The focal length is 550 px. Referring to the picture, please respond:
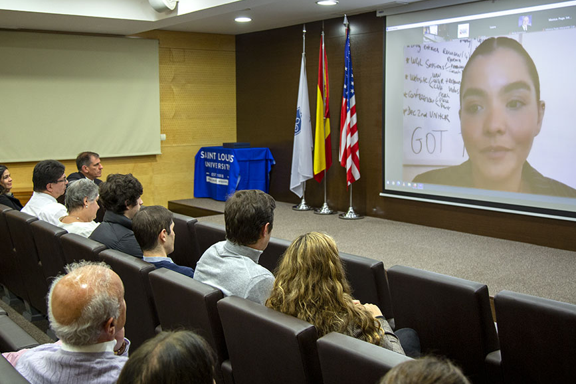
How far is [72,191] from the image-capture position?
390 centimetres

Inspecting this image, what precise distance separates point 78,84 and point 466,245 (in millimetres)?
5444

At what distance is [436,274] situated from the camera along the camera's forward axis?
2.37 metres

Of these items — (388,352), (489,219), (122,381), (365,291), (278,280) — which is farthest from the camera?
(489,219)

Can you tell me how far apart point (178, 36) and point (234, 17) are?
1.50 m

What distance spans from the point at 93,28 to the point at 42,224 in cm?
427

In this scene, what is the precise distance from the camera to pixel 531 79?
5301 mm

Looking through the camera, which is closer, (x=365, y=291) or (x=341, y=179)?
(x=365, y=291)

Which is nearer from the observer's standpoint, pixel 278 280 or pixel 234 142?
pixel 278 280

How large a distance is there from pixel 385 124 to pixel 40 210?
4082mm

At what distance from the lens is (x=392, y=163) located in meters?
6.74

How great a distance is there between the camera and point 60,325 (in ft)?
5.13

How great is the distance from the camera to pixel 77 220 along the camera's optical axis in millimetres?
3963

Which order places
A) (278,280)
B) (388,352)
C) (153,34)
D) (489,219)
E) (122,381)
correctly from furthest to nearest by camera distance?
(153,34), (489,219), (278,280), (388,352), (122,381)

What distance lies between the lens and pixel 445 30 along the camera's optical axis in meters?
5.95

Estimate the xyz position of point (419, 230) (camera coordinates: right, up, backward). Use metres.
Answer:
(1.48, -0.44, -6.22)

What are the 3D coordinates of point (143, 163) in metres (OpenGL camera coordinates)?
(-2.17, 0.43, -8.24)

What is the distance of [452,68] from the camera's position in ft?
19.4

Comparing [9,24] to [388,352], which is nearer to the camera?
[388,352]

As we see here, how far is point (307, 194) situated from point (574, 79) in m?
3.88

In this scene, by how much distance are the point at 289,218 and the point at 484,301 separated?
16.0 feet

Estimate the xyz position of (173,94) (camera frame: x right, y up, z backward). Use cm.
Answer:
(-175, 149, -840)

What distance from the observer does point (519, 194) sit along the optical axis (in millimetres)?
5496
